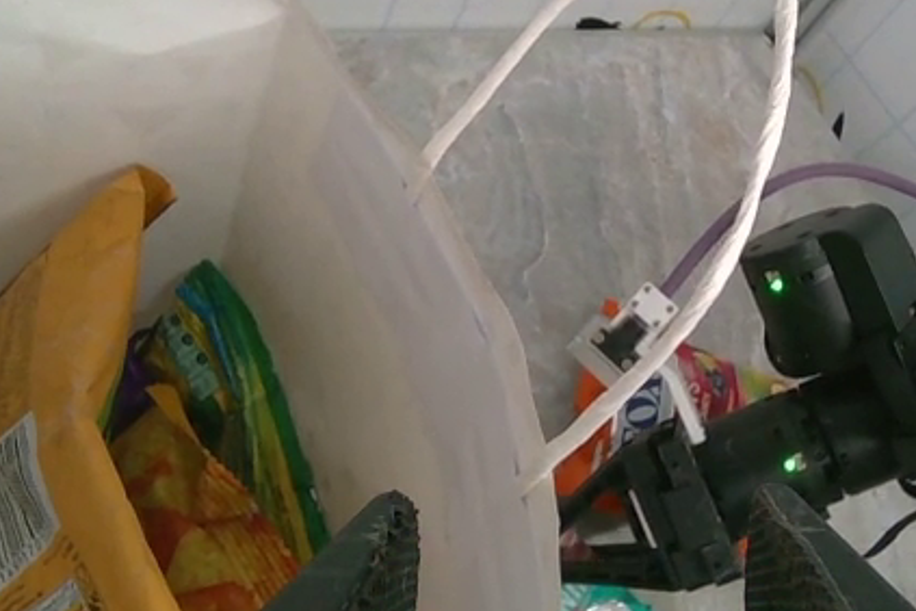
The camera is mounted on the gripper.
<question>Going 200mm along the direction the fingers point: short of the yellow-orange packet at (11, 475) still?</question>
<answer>no</answer>
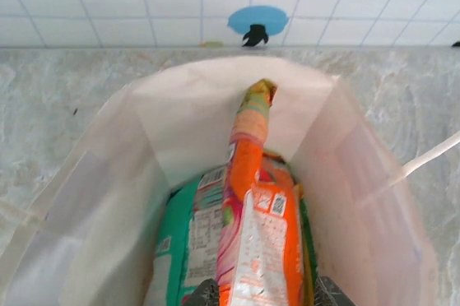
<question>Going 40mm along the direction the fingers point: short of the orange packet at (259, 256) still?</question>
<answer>yes</answer>
